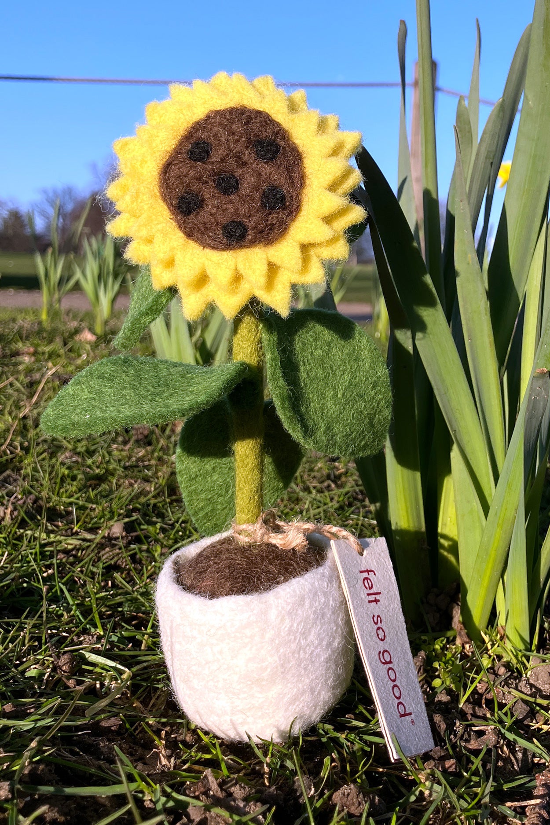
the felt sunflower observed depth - 23.8 centimetres
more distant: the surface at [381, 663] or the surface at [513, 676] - the surface at [513, 676]
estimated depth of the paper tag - 26.8 centimetres
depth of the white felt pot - 25.2 centimetres
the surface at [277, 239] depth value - 24.1 centimetres
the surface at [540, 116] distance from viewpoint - 27.9 centimetres
